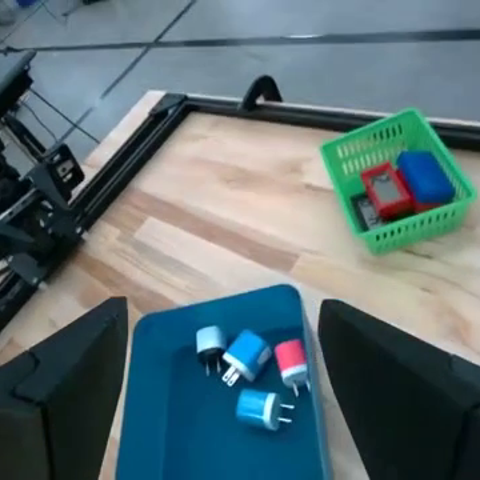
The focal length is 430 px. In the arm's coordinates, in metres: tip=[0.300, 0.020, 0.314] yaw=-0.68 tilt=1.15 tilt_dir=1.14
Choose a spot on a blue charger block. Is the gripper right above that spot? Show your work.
Blue charger block: pixel (431, 187)
Going straight down, the gripper lands: below the image
Error right in the image ≈ 0.114 m
Error up in the image ≈ 0.269 m
Image right, in the arm's axes = (cos(yaw), sin(yaw)) = (cos(-0.68), sin(-0.68)) = (0.778, -0.629)
Image up, in the arm's axes = (-sin(yaw), cos(yaw)) = (0.629, 0.778)
Move = error right × image right + error up × image up = 0.114 × (0.778, -0.629) + 0.269 × (0.629, 0.778) = (0.258, 0.138) m
Target = tip + move = (0.300, 0.020) + (0.258, 0.138) = (0.558, 0.158) m
Distance to move = √(0.258² + 0.138²) = 0.293 m
Lined up (within 0.02 m)? 0.293 ≥ 0.02, so no
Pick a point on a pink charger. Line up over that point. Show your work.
Pink charger: pixel (288, 348)
Going straight down, the gripper lands: below the image
Error right in the image ≈ -0.059 m
Error up in the image ≈ 0.144 m
Image right, in the arm's axes = (cos(yaw), sin(yaw)) = (cos(-0.68), sin(-0.68)) = (0.778, -0.629)
Image up, in the arm's axes = (-sin(yaw), cos(yaw)) = (0.629, 0.778)
Move = error right × image right + error up × image up = -0.059 × (0.778, -0.629) + 0.144 × (0.629, 0.778) = (0.045, 0.149) m
Target = tip + move = (0.300, 0.020) + (0.045, 0.149) = (0.345, 0.169) m
Distance to move = √(0.045² + 0.149²) = 0.156 m
Already lined up (within 0.02 m)? 0.156 ≥ 0.02, so no
